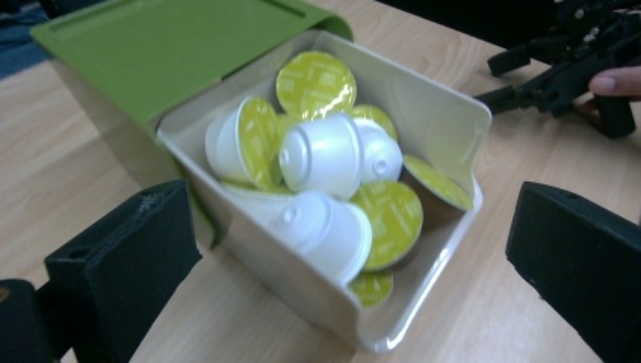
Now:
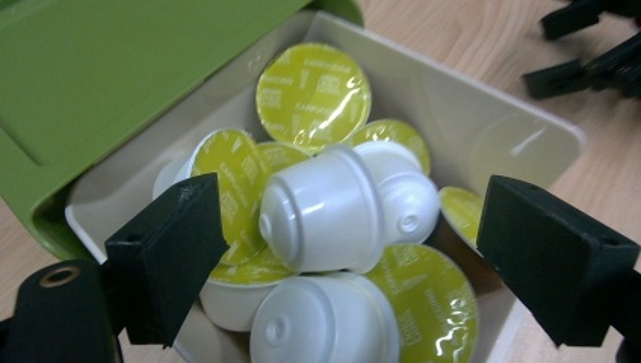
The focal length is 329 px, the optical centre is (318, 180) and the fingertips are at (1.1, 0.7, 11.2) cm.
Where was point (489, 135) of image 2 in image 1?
[441, 120]
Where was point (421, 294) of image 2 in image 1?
[386, 206]
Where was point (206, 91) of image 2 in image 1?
[239, 77]
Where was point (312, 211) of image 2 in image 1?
[318, 146]
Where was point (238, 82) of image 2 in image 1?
[264, 71]
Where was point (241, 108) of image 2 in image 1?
[264, 91]
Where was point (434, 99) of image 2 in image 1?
[401, 94]
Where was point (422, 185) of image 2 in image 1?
[391, 145]
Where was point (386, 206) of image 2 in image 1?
[366, 153]
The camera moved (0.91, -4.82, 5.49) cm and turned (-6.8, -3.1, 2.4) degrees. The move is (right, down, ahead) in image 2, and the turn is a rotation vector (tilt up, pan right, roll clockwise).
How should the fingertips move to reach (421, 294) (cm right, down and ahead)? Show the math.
Match in image 1: (386, 206)
Lens distortion: small
Corrected for the turn = (386, 206) rotated by (6.8, 3.1, -2.4) degrees = (405, 164)
Disparity in y = 164 − 294 = -130 px
Pixels from centre = 164 − 180 = -16 px
Depth = (focal length × move down − pixels from centre × move ahead) ÷ disparity = (329 × (-4.82) − (-16) × 5.49) ÷ (-130) = (-1585.78 − (-87.84)) ÷ (-130) = -1497.94 ÷ (-130) = 11.5 cm
Right of the camera = (x − centre x) × depth ÷ focal length = (421 − 318) × 11.5 ÷ 329 = 3.6 cm
Down from the camera = (y − centre y) × depth ÷ focal length = (294 − 180) × 11.5 ÷ 329 = 4.0 cm
From the fingertips = (right, down, depth) − fingertips = (3.6, 4.0, 11.5) − (1.1, 0.7, 11.2) = (2.5, 3.3, 0.3) cm
If I closed now, would that point be between the fingertips? no
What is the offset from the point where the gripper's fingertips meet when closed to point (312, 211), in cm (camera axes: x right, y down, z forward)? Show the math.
Match in image 1: (318, 146)
Lens distortion: small
Corrected for the turn = (318, 146) rotated by (6.8, 3.1, -2.4) degrees = (334, 105)
Disparity in y = 105 − 211 = -106 px
Pixels from centre = 105 − 180 = -75 px
Depth = (focal length × move down − pixels from centre × move ahead) ÷ disparity = (329 × (-4.82) − (-75) × 5.49) ÷ (-106) = (-1585.78 − (-411.75)) ÷ (-106) = -1174.03 ÷ (-106) = 11.1 cm
Right of the camera = (x − centre x) × depth ÷ focal length = (312 − 318) × 11.1 ÷ 329 = -0.2 cm
Down from the camera = (y − centre y) × depth ÷ focal length = (211 − 180) × 11.1 ÷ 329 = 1.0 cm
From the fingertips = (right, down, depth) − fingertips = (-0.2, 1.0, 11.1) − (1.1, 0.7, 11.2) = (-1.3, 0.3, -0.1) cm
If I closed now, would that point be between the fingertips? yes
